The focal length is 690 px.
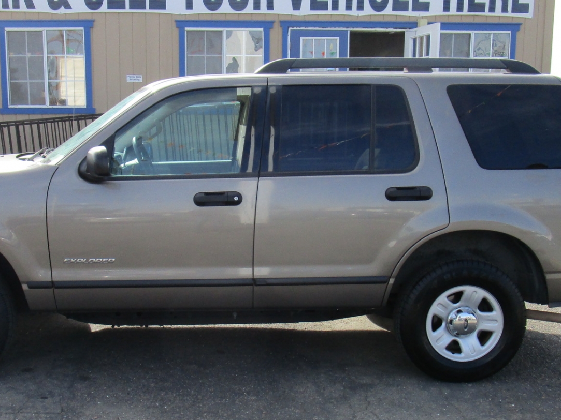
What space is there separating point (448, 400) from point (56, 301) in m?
2.43

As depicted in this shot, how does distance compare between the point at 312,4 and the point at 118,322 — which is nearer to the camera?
the point at 118,322

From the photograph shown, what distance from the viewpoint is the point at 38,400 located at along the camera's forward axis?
3.90 meters

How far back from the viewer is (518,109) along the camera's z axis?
4420 mm

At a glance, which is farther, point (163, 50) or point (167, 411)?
point (163, 50)

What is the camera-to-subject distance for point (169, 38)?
1260 cm

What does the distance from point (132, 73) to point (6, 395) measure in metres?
9.43

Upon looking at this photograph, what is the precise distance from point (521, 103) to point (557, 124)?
252 millimetres

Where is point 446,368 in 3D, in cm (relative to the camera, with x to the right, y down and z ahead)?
(102, 98, 428)

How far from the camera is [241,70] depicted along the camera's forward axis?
1267cm

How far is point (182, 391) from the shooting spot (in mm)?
4085

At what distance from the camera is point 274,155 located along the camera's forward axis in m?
4.19

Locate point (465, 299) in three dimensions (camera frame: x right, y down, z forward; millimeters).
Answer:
(1132, 554, 4280)

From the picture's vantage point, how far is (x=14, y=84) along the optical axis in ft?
41.2

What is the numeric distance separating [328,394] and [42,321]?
257 centimetres

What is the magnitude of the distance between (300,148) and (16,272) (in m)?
1.87

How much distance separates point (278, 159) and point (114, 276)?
1.22 metres

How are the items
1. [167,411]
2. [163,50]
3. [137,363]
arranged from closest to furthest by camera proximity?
[167,411], [137,363], [163,50]

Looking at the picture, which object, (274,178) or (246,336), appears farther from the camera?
(246,336)

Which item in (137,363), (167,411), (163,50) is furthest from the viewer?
(163,50)

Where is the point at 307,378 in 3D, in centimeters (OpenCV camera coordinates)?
(17, 108, 438)

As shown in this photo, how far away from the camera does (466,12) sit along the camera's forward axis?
12946 millimetres

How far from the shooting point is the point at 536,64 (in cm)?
1341
